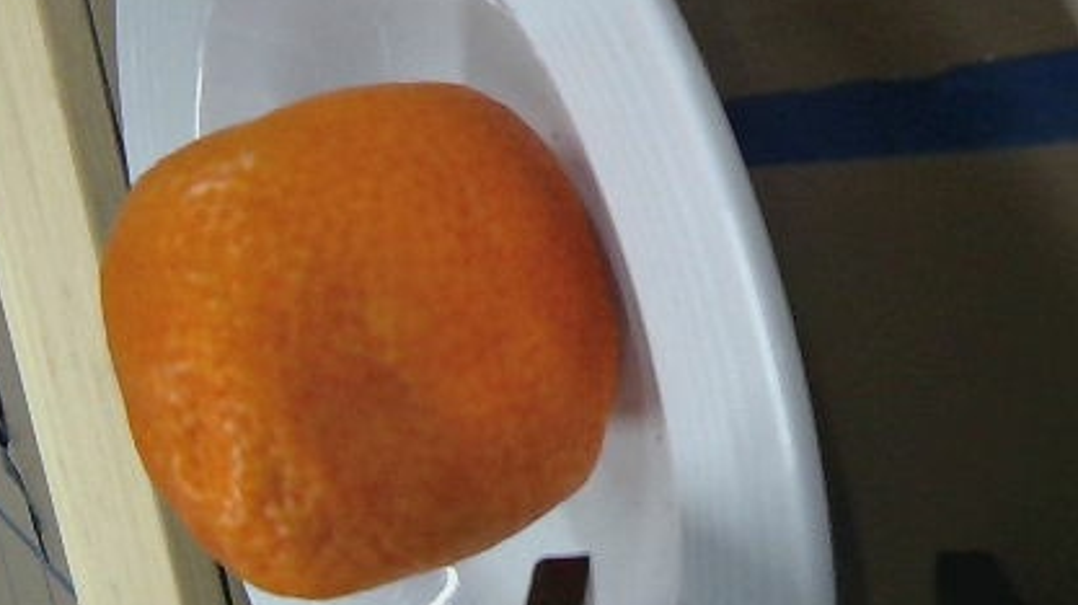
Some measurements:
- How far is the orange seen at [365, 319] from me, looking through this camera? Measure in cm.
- 14.7cm.
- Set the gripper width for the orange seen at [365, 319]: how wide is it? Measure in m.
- 0.066m.
